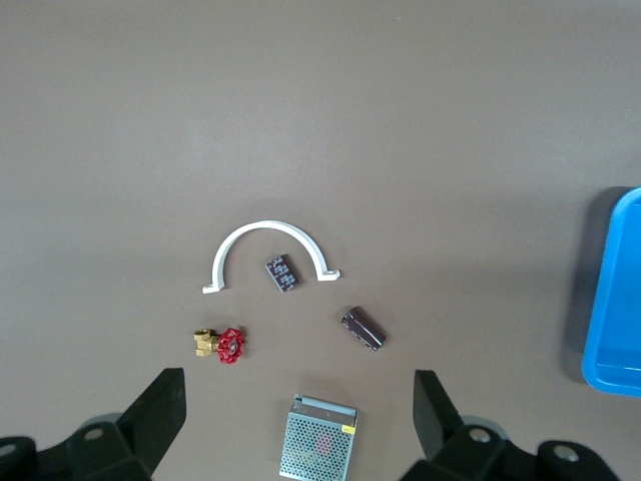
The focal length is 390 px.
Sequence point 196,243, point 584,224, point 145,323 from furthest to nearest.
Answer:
point 145,323 → point 196,243 → point 584,224

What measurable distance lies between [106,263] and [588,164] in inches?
27.36

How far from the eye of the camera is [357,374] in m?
0.57

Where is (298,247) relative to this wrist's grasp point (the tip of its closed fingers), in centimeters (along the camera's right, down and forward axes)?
(-2.5, -5.9, 39.1)

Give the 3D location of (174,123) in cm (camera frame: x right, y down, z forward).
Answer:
(-21.2, -17.2, 55.1)

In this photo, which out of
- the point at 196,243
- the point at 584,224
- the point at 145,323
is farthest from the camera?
the point at 145,323

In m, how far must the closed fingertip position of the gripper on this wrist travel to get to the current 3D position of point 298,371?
0.45

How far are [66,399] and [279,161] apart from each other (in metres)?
0.56

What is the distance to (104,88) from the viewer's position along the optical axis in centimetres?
55.8

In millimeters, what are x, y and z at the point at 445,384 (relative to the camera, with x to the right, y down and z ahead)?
(175, 201, 557)

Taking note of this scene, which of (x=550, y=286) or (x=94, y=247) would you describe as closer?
(x=550, y=286)

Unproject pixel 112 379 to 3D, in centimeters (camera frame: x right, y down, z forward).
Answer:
(-35.3, 22.5, 64.4)

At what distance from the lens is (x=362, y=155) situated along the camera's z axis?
20.44 inches

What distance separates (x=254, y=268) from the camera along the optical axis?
0.57 m

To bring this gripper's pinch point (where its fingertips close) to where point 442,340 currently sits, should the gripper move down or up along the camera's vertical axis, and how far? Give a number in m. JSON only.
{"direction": "down", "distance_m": 0.072}

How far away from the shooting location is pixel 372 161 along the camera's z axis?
51.8 cm

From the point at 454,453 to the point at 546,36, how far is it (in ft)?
1.74

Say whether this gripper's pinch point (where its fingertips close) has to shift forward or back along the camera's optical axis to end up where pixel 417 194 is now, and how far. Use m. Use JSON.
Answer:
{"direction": "forward", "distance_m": 0.353}

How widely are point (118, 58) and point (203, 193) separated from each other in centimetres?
22.5

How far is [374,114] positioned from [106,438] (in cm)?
47.8

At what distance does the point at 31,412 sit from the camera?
68.1 cm

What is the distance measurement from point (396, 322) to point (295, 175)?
0.25 m

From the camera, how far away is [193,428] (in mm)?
636

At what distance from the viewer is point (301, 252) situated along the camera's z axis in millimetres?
556

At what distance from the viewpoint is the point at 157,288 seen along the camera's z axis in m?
0.60

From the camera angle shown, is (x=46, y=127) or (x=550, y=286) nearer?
(x=550, y=286)

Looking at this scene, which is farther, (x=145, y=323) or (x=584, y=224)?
(x=145, y=323)
